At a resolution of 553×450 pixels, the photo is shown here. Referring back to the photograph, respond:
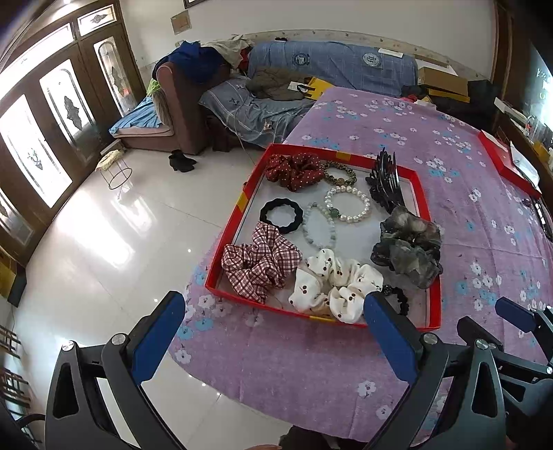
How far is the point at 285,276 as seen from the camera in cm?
21.8

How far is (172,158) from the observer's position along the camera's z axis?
1605 mm

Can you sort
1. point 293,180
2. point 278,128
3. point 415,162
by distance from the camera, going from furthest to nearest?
point 278,128, point 415,162, point 293,180

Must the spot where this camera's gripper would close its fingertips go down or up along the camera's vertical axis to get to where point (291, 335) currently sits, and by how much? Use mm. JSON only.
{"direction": "down", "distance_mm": 74}

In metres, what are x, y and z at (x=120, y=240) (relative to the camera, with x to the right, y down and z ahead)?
(-1.217, 0.068, 1.343)

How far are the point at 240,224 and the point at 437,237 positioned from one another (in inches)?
10.17

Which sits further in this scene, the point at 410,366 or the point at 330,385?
the point at 330,385

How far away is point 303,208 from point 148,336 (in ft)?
0.827

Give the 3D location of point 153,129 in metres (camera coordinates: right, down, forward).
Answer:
(-1.164, -0.974, 1.622)

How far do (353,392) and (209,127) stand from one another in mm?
1897

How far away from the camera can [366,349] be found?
18.5 centimetres

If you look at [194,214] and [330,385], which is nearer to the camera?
[330,385]

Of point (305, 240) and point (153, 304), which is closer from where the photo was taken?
point (305, 240)

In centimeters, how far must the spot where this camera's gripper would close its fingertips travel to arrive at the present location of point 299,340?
10.7

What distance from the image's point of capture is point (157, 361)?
0.226 ft

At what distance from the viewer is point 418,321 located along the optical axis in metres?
0.191

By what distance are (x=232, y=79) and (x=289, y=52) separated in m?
0.569

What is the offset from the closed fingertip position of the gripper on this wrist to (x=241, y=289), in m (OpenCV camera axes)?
(-0.033, 0.023, 0.075)

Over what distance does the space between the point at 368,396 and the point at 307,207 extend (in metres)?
0.249

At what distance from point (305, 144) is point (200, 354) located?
39.2 cm

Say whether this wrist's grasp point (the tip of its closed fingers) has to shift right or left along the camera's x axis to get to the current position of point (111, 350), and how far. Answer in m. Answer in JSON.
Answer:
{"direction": "left", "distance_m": 0.061}

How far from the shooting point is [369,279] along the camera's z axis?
0.593ft

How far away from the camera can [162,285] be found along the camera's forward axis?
1094mm

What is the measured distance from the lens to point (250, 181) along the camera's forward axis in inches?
11.64

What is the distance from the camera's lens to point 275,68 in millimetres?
1402

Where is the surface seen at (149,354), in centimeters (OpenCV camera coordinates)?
(-5.1, 5.0, 6.5)

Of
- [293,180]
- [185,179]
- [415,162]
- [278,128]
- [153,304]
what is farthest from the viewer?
[185,179]
